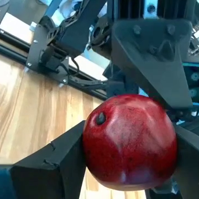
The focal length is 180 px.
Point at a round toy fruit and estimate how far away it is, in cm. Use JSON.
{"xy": [130, 140], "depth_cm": 7.8}
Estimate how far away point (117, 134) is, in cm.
7.8
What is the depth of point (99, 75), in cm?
71.7
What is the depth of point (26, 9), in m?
1.697
